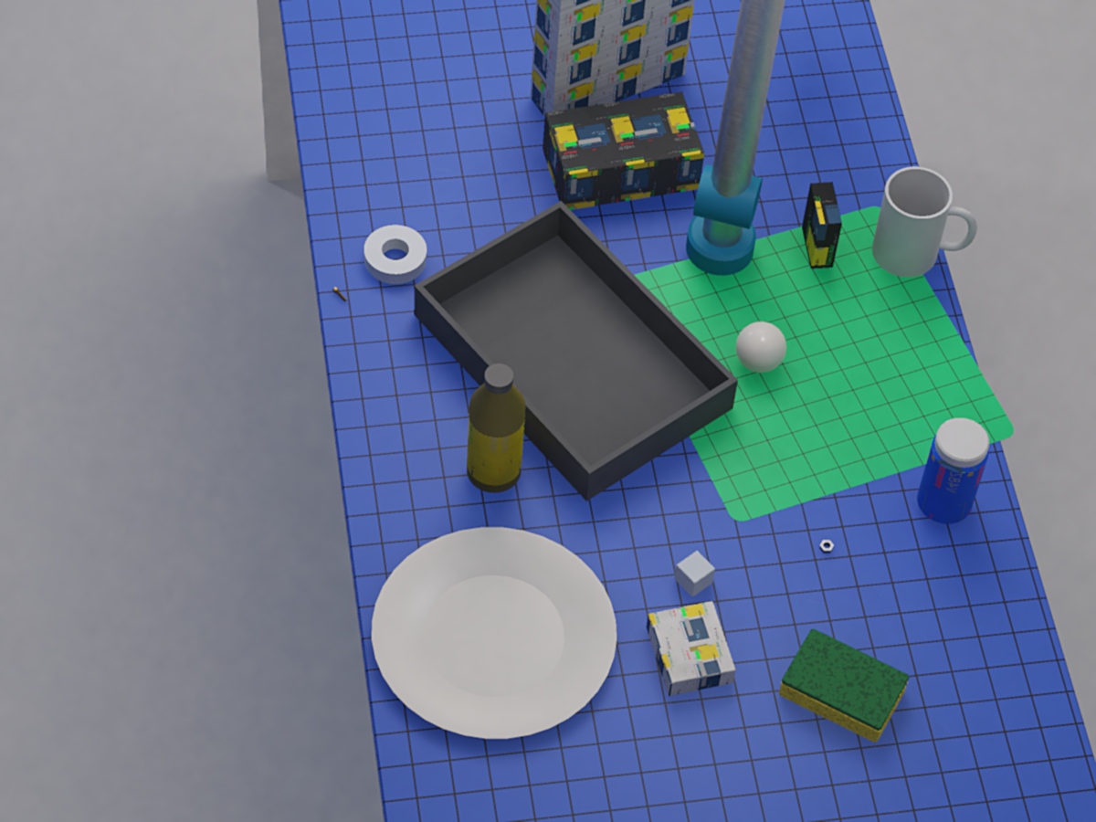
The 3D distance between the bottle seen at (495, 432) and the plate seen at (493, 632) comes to 0.21 meters.
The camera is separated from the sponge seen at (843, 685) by 2.83 meters.
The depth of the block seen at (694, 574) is 2.90 meters.
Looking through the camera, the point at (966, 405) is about 3.08 meters away.
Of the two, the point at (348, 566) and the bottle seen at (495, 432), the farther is the point at (348, 566).
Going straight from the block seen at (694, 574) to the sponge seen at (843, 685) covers 0.20 meters.
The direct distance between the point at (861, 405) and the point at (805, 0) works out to 0.62 meters.
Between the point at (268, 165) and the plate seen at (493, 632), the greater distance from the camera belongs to the point at (268, 165).
